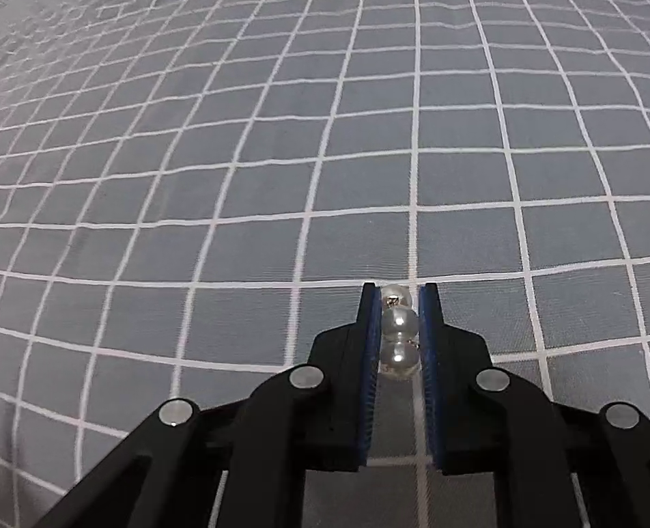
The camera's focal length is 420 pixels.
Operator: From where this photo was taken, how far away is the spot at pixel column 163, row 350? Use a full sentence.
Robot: The depth of the spot at pixel column 163, row 350 is 17.7 cm.
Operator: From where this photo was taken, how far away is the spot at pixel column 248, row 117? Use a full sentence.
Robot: The depth of the spot at pixel column 248, row 117 is 24.8 cm.
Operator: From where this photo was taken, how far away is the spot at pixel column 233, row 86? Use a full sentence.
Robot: The depth of the spot at pixel column 233, row 86 is 27.0 cm.
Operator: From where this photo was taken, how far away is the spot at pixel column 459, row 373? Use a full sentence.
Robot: The depth of the spot at pixel column 459, row 373 is 7.8 cm.
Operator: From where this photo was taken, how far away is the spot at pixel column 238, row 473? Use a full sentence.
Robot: The depth of the spot at pixel column 238, row 473 is 5.7 cm.
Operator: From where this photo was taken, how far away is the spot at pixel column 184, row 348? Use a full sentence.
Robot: The depth of the spot at pixel column 184, row 348 is 17.6 cm.
